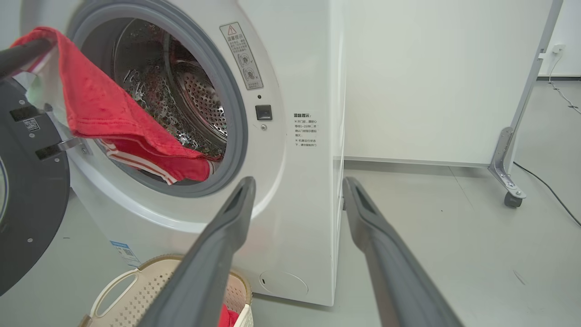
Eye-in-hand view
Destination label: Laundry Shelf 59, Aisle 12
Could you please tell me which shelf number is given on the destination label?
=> The label gives shelf number 59.
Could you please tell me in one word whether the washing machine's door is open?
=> Yes
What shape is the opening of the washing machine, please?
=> Round
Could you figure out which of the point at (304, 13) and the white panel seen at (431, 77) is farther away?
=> the white panel seen at (431, 77)
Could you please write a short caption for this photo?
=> A red cloth hangs at the open door of a white front-loading washing machine, with a basket on the floor below.
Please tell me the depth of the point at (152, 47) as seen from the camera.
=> ~60.5 cm
